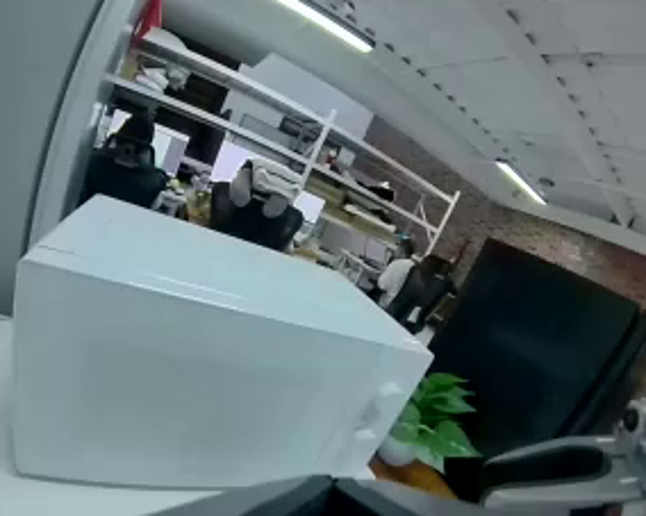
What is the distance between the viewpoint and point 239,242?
1.806ft

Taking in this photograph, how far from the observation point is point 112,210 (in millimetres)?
418

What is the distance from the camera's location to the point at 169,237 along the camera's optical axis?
0.41m

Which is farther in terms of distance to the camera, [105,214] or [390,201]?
[390,201]

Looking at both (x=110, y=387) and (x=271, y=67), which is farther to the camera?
(x=271, y=67)

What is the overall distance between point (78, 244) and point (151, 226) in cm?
15.5

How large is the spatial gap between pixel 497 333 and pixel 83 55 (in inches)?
35.41

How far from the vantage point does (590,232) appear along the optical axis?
12.814 feet

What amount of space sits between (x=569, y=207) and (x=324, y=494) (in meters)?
5.43

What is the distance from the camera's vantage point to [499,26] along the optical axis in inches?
81.34

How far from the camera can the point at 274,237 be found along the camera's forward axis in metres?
1.84

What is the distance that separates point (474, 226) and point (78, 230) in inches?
220.48

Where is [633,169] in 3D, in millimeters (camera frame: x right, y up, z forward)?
(3097, 1014, 2782)

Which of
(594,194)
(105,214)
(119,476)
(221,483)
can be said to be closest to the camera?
(119,476)

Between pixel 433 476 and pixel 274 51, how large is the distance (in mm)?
4148

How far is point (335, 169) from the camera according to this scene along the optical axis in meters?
3.62

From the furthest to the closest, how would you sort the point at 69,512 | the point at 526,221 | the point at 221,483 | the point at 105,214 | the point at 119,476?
1. the point at 526,221
2. the point at 105,214
3. the point at 221,483
4. the point at 119,476
5. the point at 69,512

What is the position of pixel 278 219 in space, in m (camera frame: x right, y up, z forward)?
(-0.226, 0.201, 1.769)

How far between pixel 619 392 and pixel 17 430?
2.665 feet

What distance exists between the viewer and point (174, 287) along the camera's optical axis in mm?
277

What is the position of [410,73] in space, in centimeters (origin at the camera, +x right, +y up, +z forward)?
(93.8, 203.9, 358.1)

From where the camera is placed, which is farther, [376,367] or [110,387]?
[376,367]

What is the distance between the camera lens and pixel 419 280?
2.98 meters
